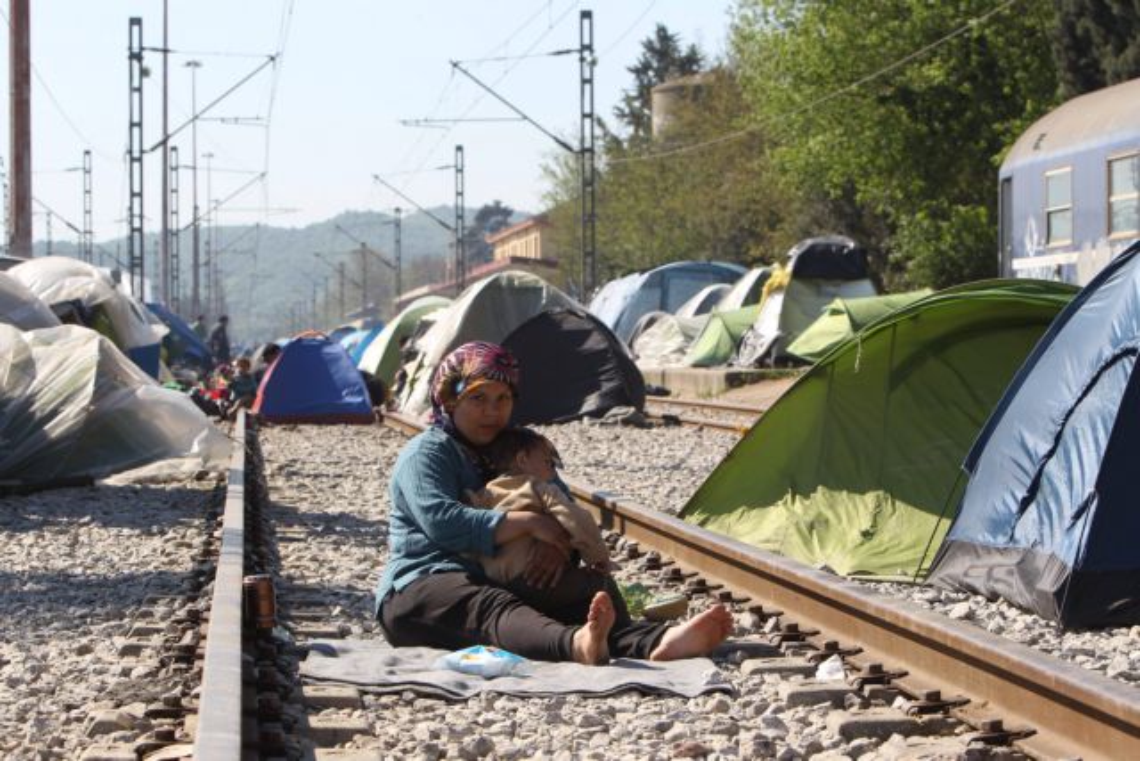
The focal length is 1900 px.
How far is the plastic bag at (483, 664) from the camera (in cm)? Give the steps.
Opposite edges: (443, 655), (520, 671)
True span ≈ 24.2 cm
Span in the image = √((520 − 443)² + (671 − 655)²) = 79 px
Depth = focal length × true span / span in the image = 1900 × 24.2 / 79 = 582.0 cm
